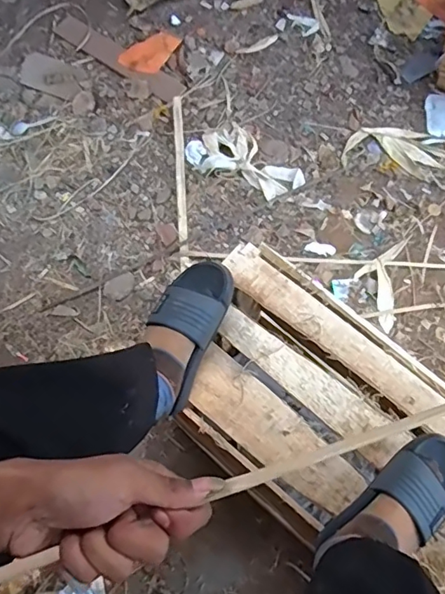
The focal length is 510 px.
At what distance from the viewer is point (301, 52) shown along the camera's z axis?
1729 millimetres

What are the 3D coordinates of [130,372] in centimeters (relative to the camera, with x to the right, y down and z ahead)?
(-11.5, 9.6, 65.3)

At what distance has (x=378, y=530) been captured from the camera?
676 mm

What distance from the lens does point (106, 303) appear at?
1383 mm

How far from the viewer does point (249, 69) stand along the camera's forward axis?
1.71 meters

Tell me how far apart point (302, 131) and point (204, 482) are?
4.737 ft

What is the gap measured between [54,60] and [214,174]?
27.97 inches

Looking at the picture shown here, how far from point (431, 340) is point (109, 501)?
119.1 centimetres

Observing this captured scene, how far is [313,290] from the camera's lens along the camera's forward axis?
0.91 meters

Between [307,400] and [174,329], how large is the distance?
0.811ft

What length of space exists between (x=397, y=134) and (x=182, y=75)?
28.64 inches

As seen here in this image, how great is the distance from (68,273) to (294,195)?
68.0 cm

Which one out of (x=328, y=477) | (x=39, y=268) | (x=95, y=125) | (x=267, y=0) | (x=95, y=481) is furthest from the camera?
(x=267, y=0)

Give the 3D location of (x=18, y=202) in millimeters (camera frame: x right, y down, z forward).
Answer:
(-594, -276, 1523)

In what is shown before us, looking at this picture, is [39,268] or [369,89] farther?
[369,89]

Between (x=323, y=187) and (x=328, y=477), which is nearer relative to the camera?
(x=328, y=477)

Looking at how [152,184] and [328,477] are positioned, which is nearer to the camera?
[328,477]

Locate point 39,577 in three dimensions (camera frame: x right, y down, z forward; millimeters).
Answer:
(-389, 598, 1114)

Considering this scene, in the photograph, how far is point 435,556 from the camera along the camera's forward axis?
1051 millimetres

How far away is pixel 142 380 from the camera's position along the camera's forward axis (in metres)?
0.68

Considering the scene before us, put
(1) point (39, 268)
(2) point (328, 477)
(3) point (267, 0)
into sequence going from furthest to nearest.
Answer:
(3) point (267, 0)
(1) point (39, 268)
(2) point (328, 477)

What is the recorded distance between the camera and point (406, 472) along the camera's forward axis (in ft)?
2.38

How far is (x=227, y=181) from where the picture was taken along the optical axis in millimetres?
1522
